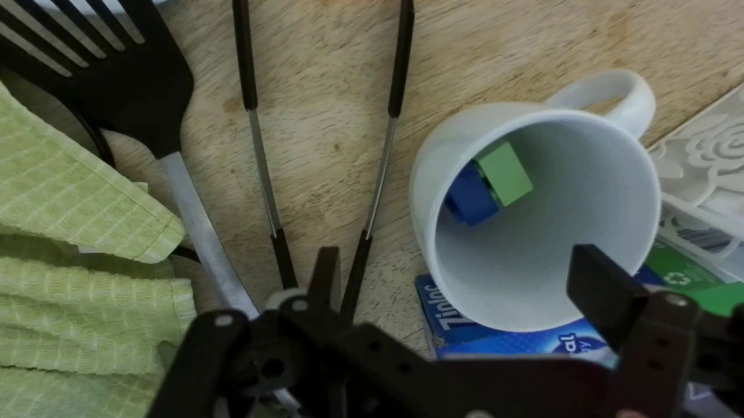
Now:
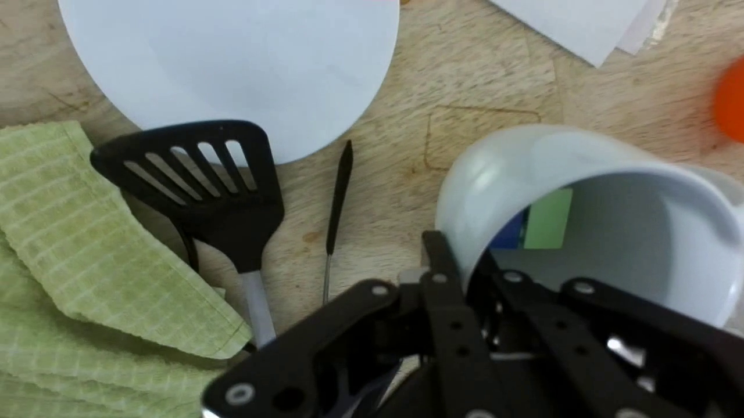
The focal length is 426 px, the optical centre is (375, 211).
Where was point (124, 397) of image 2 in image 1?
[46, 316]
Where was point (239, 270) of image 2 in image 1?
[157, 156]
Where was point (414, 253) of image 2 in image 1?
[358, 105]
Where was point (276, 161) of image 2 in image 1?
[156, 1]
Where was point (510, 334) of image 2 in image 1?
on the gripper
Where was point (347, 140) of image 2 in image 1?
out of view
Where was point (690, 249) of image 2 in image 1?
out of view
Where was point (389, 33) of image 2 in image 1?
out of view
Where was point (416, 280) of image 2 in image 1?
on the gripper
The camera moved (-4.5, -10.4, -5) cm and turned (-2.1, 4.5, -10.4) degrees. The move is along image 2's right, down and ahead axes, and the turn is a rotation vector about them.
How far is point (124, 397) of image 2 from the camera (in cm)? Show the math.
In image 1: (46, 316)
Lens distortion: small
Without the rotation = (46, 316) rotated by (2.1, -4.5, 10.4) degrees = (-22, 238)
Shift in y = 238 − 397 = -159 px
Pixels from centre = 238 − 211 = 27 px
Depth = (focal length × move down − pixels from centre × move ahead) / shift = (426 × (-10.4) − 27 × (-5)) / (-159) = (-4430.4 − (-135)) / (-159) = -4295.4 / (-159) = 27.0 cm
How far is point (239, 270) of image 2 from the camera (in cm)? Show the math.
In image 1: (157, 156)
Lens distortion: small
Without the rotation = (157, 156) rotated by (2.1, -4.5, 10.4) degrees = (127, 94)
Shift in y = 94 − 270 = -176 px
Pixels from centre = 94 − 211 = -117 px
Depth = (focal length × move down − pixels from centre × move ahead) / shift = (426 × (-10.4) − (-117) × (-5)) / (-176) = (-4430.4 − 585) / (-176) = -5015.4 / (-176) = 28.5 cm
